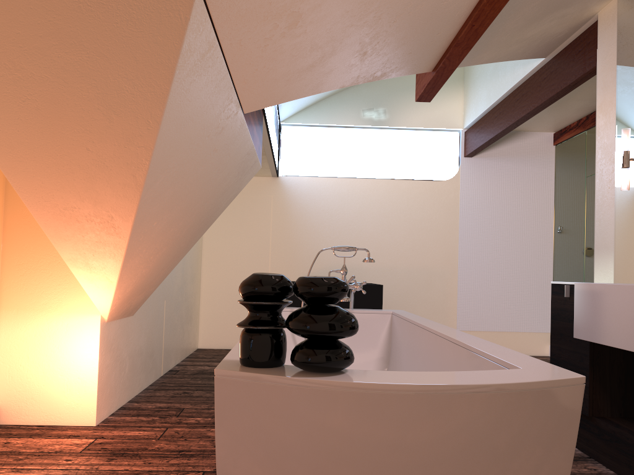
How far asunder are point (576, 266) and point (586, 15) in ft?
9.51

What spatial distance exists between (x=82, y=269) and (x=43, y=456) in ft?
2.84

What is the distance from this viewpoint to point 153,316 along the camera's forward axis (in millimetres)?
4064

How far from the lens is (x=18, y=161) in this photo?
6.22ft

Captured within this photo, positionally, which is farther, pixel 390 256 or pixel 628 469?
pixel 390 256

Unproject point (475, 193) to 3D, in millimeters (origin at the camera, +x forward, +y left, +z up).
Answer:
(6125, -1773, 732)

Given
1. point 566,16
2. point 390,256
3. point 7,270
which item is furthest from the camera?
point 390,256

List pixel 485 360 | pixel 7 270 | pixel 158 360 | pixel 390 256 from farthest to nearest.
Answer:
pixel 390 256
pixel 158 360
pixel 7 270
pixel 485 360

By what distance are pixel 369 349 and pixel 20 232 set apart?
2013 millimetres

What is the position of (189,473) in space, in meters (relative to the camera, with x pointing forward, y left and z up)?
(2.34, 0.55, -0.91)

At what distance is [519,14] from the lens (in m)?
2.87

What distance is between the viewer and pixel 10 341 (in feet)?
9.71

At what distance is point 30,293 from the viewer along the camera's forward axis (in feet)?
9.73

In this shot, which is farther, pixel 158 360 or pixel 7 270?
pixel 158 360

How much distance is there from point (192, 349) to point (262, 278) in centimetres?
473

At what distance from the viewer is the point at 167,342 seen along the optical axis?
455cm

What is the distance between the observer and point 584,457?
268 cm

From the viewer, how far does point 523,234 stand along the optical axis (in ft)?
20.1

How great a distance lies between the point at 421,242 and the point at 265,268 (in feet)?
5.72

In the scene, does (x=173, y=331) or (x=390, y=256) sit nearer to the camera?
(x=173, y=331)

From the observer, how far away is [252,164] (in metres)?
3.30

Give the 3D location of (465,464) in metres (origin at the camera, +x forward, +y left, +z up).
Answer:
(1.11, -0.30, -0.41)

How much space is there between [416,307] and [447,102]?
2.33 metres
